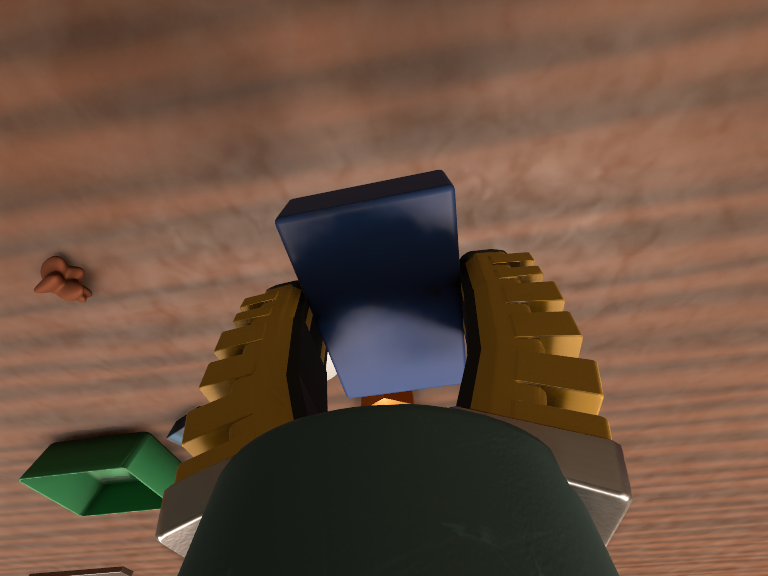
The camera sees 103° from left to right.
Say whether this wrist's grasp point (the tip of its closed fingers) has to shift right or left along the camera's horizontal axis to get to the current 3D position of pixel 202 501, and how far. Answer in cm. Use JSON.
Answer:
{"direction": "left", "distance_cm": 3.3}

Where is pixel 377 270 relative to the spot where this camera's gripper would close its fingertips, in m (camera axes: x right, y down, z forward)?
(-0.004, -0.016, -0.014)

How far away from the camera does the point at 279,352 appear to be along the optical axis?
0.284 feet

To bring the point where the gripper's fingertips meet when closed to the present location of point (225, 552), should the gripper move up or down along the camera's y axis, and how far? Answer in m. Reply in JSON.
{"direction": "down", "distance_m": 0.021}

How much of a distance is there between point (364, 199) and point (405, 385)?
8.5 centimetres

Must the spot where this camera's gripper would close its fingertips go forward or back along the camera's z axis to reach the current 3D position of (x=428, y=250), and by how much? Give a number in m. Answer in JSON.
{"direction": "back", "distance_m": 0.018}

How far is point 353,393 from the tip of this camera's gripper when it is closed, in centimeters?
4.7

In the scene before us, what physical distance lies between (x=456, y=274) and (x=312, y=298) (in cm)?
5.1

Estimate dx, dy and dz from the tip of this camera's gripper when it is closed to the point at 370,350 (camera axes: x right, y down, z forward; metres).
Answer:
(-0.007, 0.015, 0.007)

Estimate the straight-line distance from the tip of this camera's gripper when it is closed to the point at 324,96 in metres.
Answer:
0.194

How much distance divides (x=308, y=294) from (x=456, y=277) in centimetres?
5.2

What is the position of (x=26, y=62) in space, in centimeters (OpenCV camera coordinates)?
(-25.1, -15.8, 21.6)

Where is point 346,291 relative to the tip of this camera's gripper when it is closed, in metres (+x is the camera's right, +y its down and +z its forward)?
(-0.015, -0.009, -0.009)

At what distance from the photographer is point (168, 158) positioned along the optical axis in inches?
9.90

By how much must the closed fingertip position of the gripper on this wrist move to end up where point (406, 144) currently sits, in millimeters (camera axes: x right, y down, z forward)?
(16, -125, 130)

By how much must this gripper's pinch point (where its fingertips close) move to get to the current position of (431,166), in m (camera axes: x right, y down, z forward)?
(0.038, -0.112, 0.139)

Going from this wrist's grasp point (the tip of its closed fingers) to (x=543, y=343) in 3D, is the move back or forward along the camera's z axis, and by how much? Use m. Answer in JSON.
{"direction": "back", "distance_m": 0.045}

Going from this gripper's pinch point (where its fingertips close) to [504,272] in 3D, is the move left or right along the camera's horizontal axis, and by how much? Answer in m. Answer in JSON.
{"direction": "right", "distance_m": 0.036}

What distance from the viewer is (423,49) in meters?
0.214

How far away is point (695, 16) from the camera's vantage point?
205 mm
